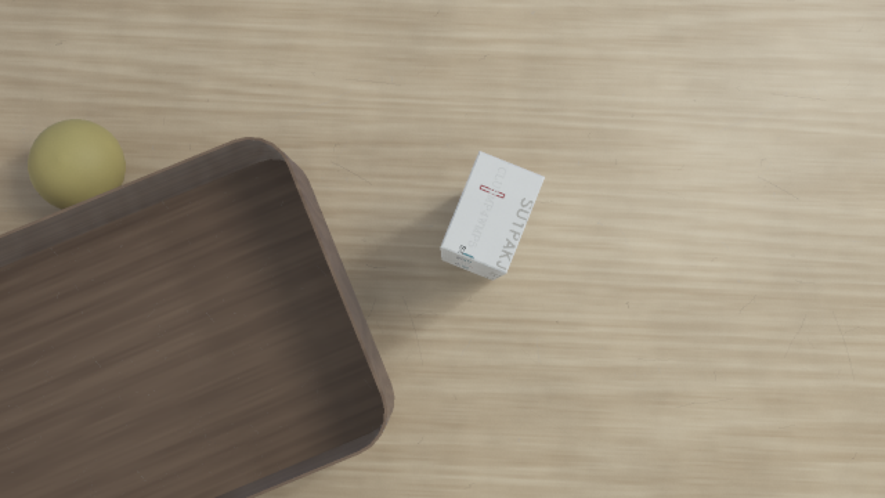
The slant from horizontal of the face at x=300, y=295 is 0 degrees.
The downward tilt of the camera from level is 87 degrees.
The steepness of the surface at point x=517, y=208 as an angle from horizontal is 0 degrees.
